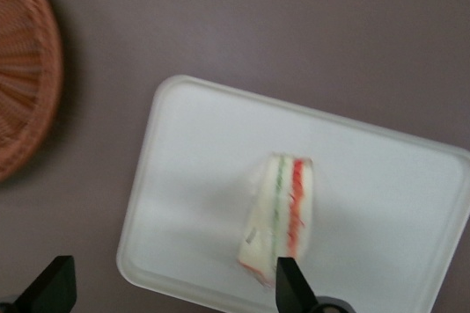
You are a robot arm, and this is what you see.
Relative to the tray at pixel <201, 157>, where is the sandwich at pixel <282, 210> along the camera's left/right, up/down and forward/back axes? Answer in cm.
right: 9.5 cm, down: 6.3 cm, back: 0.2 cm
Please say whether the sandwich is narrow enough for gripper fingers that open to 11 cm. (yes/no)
yes
